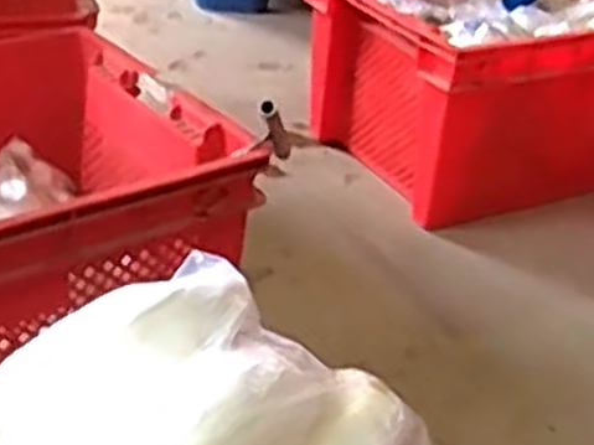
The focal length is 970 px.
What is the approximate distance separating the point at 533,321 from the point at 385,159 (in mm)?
414

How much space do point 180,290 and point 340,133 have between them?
1.488 metres

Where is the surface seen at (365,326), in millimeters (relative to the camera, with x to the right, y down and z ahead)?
(88, 135, 1250)

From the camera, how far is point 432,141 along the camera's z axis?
1408mm

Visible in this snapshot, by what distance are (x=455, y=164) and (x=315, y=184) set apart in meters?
0.265

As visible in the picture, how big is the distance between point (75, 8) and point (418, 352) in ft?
2.134

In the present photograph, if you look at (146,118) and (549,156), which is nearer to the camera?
(146,118)

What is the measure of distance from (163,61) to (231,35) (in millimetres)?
183

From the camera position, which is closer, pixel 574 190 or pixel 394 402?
pixel 394 402

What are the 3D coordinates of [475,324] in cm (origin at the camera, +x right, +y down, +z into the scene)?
(24.9, 14.2, 135.1)

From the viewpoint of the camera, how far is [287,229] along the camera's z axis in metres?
1.474

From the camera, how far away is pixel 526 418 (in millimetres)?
1158

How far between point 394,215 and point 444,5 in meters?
0.381

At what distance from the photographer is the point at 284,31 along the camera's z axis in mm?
2209

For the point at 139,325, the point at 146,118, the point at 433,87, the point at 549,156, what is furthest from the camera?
the point at 549,156

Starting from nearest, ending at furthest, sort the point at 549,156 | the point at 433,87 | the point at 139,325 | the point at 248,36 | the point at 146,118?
the point at 139,325 → the point at 146,118 → the point at 433,87 → the point at 549,156 → the point at 248,36

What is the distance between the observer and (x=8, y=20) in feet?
4.199

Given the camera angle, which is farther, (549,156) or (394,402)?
(549,156)

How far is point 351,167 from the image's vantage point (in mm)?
1652

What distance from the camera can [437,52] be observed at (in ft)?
4.488

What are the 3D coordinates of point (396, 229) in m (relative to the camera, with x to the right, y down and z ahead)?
(0.153, 0.012, 1.500)

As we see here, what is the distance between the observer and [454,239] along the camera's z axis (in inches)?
59.42

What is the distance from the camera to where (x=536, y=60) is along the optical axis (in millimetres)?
1403
